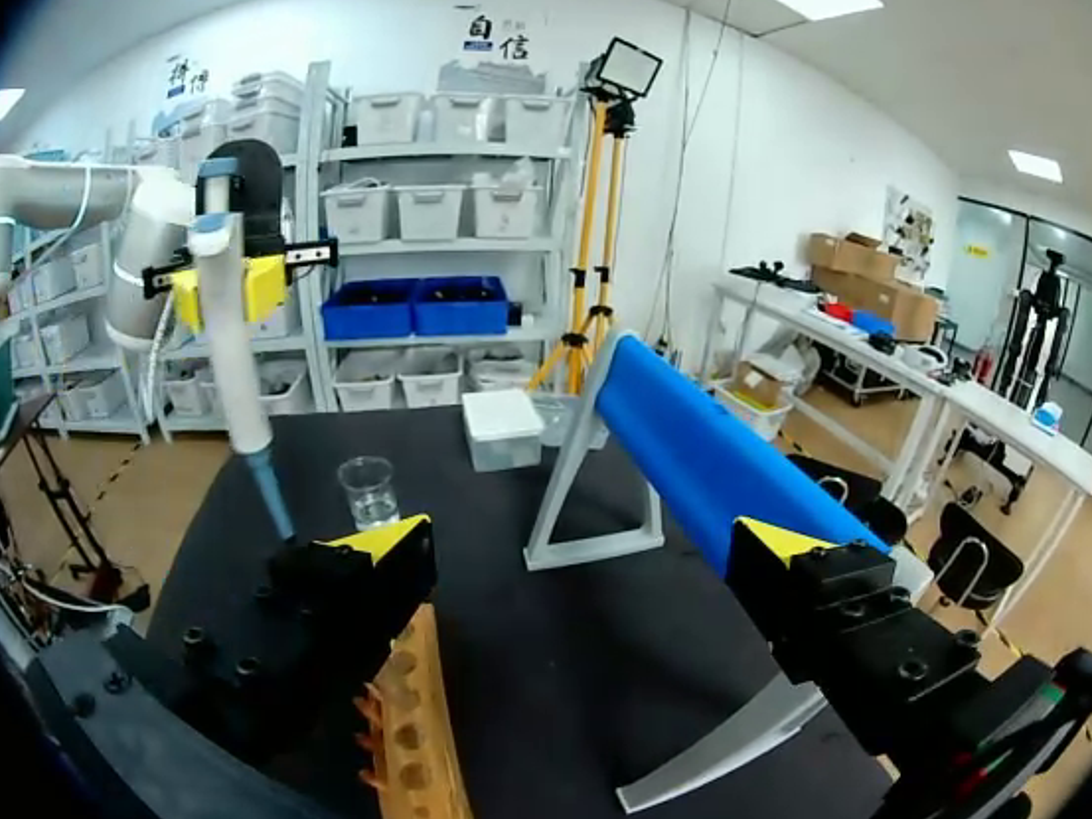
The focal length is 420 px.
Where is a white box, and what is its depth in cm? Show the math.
Location: (500, 419)
Edges: (467, 433), (541, 426)
Size in pixels = sqrt((541 - 467)^2 + (433 - 426)^2) = 74 px
Physical size ≈ 10.6 cm
Distance = focal length * physical size / size in pixels = 420 * 10.6 / 74 = 60.2 cm
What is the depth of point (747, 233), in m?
2.70
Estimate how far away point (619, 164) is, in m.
1.85
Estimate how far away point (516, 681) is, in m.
0.29
